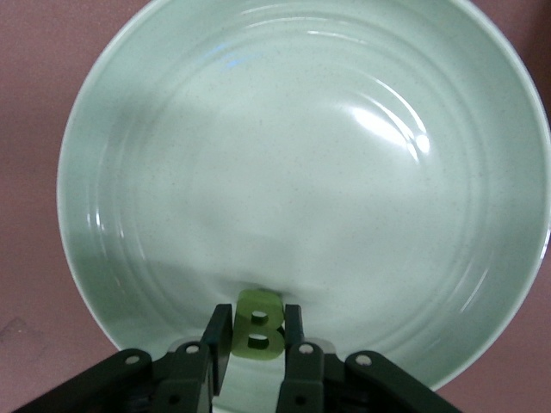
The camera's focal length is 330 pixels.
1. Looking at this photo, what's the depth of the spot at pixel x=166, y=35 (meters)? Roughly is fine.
0.12 m
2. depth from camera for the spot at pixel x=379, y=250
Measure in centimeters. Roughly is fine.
16 cm
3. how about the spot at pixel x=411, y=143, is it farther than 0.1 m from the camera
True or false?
True
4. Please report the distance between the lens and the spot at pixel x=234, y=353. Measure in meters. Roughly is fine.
0.15 m
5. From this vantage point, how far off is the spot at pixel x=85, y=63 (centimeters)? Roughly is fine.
14 cm
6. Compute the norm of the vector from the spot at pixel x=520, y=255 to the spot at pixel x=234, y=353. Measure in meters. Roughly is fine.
0.13 m
